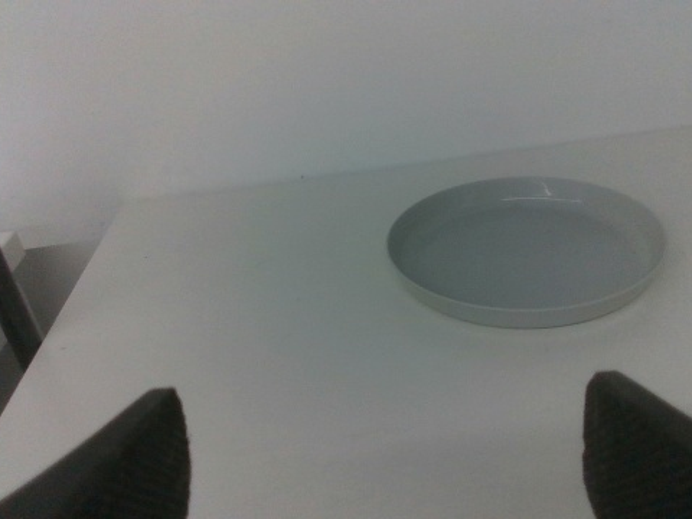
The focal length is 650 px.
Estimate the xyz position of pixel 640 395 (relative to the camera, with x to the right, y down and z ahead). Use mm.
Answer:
(47, 22, 103)

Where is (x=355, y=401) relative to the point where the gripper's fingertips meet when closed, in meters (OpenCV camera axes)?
(-0.003, 0.048, 0.243)

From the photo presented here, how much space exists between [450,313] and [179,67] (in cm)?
34.5

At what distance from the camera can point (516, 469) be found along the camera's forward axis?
1.007 ft

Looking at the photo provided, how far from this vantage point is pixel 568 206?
0.517 meters

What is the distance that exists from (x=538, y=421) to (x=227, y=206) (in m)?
0.380

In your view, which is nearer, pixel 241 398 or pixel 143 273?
pixel 241 398

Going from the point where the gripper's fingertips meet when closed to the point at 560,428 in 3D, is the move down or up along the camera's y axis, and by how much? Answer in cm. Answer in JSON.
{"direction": "down", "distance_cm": 5.4}

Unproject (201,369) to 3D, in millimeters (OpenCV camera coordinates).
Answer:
(-89, 68, 407)

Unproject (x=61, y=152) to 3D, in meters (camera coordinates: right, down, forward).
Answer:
(-0.266, -0.101, 0.624)

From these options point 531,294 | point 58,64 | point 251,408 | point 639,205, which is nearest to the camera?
point 251,408

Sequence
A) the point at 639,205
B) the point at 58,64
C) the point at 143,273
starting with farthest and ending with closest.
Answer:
the point at 58,64 > the point at 143,273 > the point at 639,205

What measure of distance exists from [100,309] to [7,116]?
0.241m

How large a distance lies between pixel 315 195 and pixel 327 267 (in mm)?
140

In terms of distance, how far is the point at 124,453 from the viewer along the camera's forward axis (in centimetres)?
9.3

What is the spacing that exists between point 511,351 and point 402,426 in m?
0.085

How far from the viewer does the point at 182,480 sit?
116mm

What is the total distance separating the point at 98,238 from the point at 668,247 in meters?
0.523

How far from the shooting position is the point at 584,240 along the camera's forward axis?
1.559 feet

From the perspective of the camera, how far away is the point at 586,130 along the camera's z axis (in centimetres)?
62.7

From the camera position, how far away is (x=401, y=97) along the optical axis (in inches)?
23.88

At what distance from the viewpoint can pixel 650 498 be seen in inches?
3.69

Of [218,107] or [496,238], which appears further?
[218,107]

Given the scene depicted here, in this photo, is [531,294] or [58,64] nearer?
[531,294]

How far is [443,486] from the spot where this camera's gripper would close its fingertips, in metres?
0.204

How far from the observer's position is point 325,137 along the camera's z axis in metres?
0.623

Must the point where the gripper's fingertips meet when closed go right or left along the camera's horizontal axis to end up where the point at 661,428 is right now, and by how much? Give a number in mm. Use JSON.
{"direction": "right", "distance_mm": 36}
